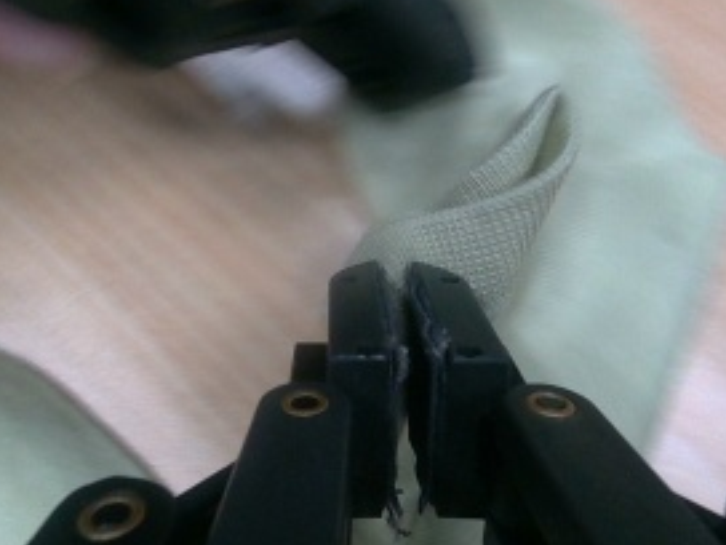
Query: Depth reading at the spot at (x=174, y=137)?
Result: 0.132 m
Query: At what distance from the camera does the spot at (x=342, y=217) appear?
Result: 0.130 m
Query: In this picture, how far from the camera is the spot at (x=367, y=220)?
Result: 0.130 m
